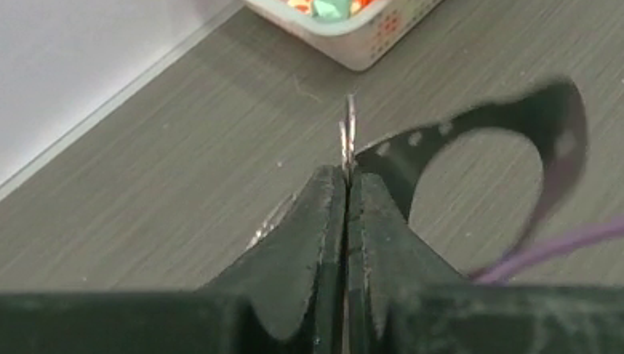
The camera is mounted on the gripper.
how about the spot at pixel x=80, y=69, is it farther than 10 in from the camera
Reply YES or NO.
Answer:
YES
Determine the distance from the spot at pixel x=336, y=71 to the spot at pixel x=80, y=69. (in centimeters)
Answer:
27.8 cm
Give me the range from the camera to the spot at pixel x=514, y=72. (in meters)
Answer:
0.647 m
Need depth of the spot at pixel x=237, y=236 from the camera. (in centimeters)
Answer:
63.0 cm
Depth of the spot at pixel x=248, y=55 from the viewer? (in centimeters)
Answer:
75.7 cm
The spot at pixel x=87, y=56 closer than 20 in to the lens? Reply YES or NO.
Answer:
NO
